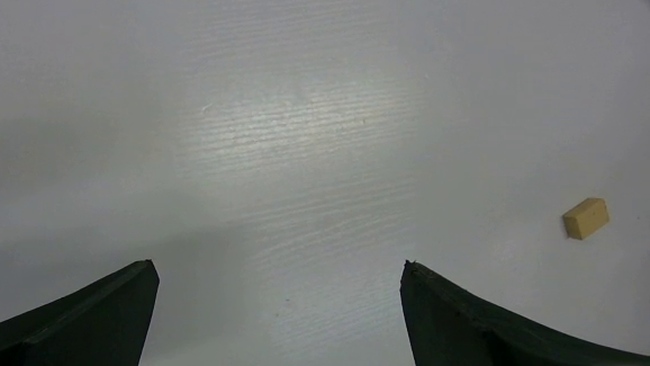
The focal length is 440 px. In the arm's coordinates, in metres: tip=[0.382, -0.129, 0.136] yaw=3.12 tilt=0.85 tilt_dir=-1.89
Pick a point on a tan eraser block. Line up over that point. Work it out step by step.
Tan eraser block: at (588, 216)
Spot straight below the gripper: (217, 234)
Gap right in the image ~ 0.295 m
Gap up in the image ~ 0.002 m
Image right, in the arm's axes = (cos(yaw), sin(yaw)) = (cos(3.12), sin(3.12)) = (-1.000, 0.022)
Image up, in the arm's axes = (-sin(yaw), cos(yaw)) = (-0.022, -1.000)
Move = gap right * image right + gap up * image up = 0.295 * (-1.000, 0.022) + 0.002 * (-0.022, -1.000) = (-0.295, 0.004) m
Target = tip + move = (0.382, -0.129) + (-0.295, 0.004) = (0.087, -0.125) m
Length of the move = sqrt((-0.295)**2 + 0.004**2) = 0.295 m
Lined up before moving (within 0.02 m)? 0.295 >= 0.02, so no
